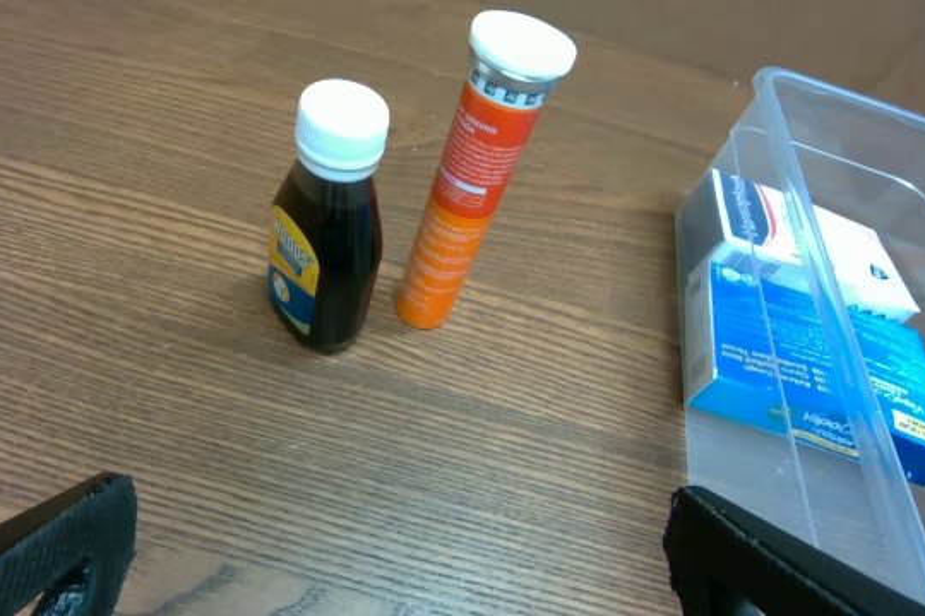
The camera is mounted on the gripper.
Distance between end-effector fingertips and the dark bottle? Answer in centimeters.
roughly 12.3 centimeters
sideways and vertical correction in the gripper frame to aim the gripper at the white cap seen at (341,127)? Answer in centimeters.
left: 1.7 centimeters, up: 4.7 centimeters
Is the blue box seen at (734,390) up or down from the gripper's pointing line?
down
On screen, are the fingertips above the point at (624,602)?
yes
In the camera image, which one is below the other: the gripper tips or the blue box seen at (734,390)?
the gripper tips
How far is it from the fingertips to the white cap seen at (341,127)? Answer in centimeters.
roughly 12.0 centimeters
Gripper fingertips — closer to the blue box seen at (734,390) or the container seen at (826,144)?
the blue box
